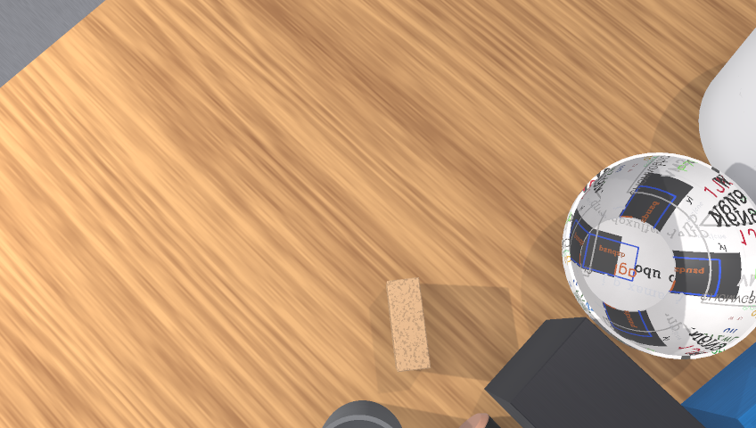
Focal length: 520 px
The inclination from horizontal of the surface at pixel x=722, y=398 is 90°.
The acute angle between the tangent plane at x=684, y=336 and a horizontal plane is 64°.
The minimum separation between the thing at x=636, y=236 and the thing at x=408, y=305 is 11.8 centimeters.
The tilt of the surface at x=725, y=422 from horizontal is 90°.
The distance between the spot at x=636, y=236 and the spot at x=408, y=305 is 23.2 centimeters.
